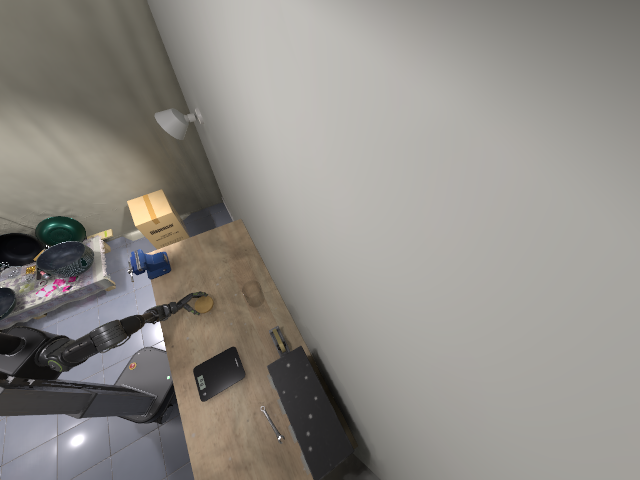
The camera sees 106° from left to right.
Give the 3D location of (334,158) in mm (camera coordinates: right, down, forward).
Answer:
(17, -96, 284)

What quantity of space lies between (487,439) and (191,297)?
137.5cm

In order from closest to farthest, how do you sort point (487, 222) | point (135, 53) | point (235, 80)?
1. point (487, 222)
2. point (235, 80)
3. point (135, 53)

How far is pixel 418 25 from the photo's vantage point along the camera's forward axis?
0.141 metres

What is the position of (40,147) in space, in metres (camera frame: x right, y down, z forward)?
(-2.060, -0.682, 1.768)

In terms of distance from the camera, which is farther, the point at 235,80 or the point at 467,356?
the point at 235,80

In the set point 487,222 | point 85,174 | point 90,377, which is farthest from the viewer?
point 85,174

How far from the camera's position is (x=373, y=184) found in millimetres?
238

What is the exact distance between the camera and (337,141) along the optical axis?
0.867ft

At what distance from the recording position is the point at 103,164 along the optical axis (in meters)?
2.057

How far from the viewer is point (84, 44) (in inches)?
59.92

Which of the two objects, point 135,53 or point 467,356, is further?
point 135,53

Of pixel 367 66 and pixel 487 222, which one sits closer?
pixel 487 222

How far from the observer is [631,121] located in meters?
0.089

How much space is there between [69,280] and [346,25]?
298.2 cm

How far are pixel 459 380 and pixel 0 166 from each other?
2.950m

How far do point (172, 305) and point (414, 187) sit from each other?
55.05 inches

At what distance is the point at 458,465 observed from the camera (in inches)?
12.47

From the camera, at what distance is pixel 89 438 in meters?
1.697

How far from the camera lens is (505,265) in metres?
0.153

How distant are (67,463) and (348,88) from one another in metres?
2.769

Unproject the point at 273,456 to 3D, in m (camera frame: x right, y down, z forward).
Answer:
(-0.202, 0.941, 1.043)

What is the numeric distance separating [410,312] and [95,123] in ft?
8.465
